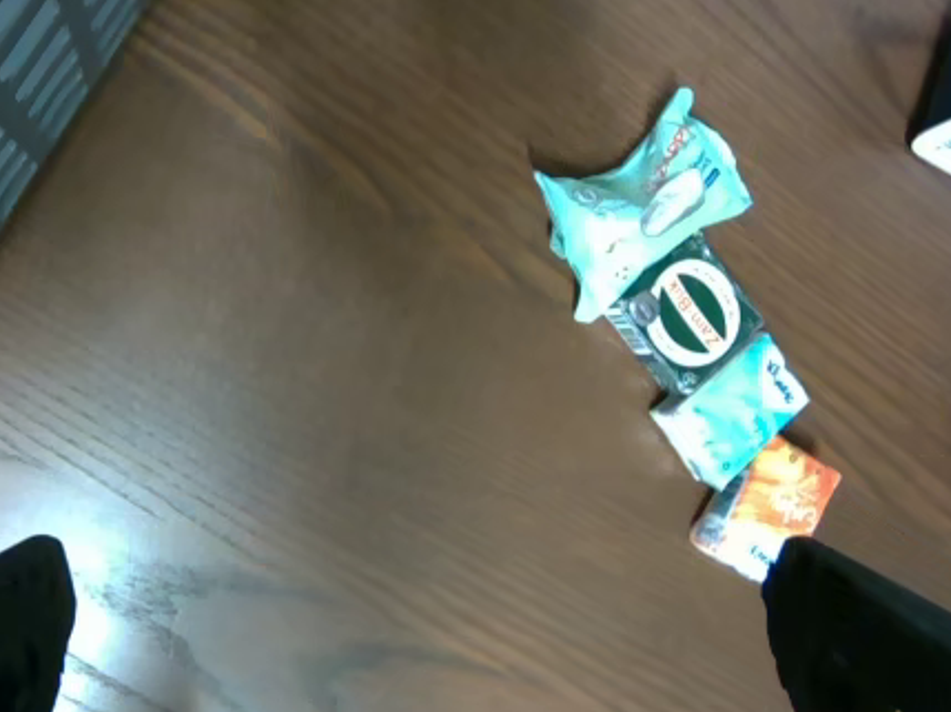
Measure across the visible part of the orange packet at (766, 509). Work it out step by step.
Physical span: about 7.6 cm
Edge pixels: (717, 558), (817, 461)
Span in pixels = sqrt((817 - 717)^2 + (558 - 461)^2) = 139 px
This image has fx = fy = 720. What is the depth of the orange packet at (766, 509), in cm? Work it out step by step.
Distance from the camera = focal length * physical span / span in pixels = 720 * 7.6 / 139 = 39.4 cm
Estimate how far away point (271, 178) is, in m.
0.348
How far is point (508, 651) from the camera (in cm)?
37.8
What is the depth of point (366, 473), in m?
0.359
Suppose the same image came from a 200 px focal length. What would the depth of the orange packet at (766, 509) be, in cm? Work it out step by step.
Distance from the camera = focal length * physical span / span in pixels = 200 * 7.6 / 139 = 10.9 cm
